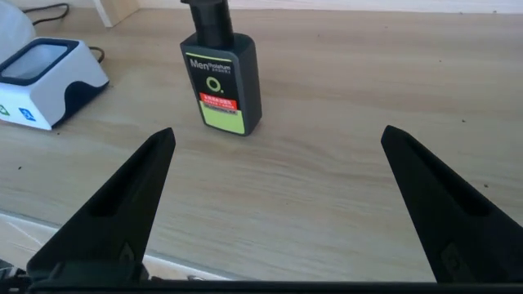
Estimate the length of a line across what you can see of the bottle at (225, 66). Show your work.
Actual size ~ 7.0 cm
Edge pixels: (188, 70), (257, 63)
Size in pixels = sqrt((257 - 188)**2 + (70 - 63)**2) = 69 px
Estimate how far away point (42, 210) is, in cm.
25.2
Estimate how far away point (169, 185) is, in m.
0.260
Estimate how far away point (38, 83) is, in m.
0.315
